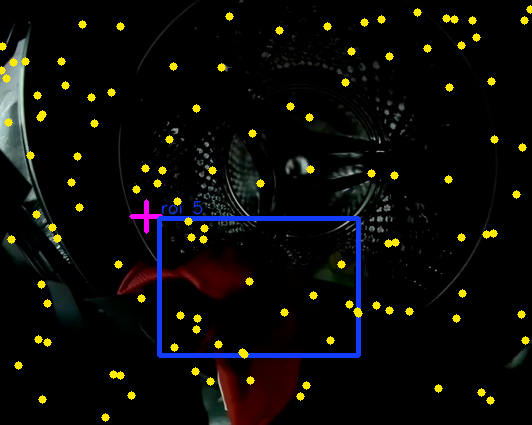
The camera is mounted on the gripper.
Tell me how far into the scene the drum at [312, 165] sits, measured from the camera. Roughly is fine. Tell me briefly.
Looks like 388 mm.
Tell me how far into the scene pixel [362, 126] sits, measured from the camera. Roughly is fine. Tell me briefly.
Depth: 284 mm.
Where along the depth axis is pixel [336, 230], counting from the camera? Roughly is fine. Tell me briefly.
427 mm or so.
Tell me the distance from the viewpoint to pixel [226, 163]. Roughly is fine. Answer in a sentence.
It's roughly 421 mm from the lens.
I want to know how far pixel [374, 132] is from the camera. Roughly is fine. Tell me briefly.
274 mm, roughly.
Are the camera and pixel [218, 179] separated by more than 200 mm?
yes
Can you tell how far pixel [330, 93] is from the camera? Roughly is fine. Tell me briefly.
Close to 270 mm.
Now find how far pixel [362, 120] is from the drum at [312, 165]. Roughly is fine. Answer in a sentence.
The distance is about 186 mm.
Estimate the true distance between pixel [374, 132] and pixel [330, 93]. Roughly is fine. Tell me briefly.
Estimated: 153 mm.
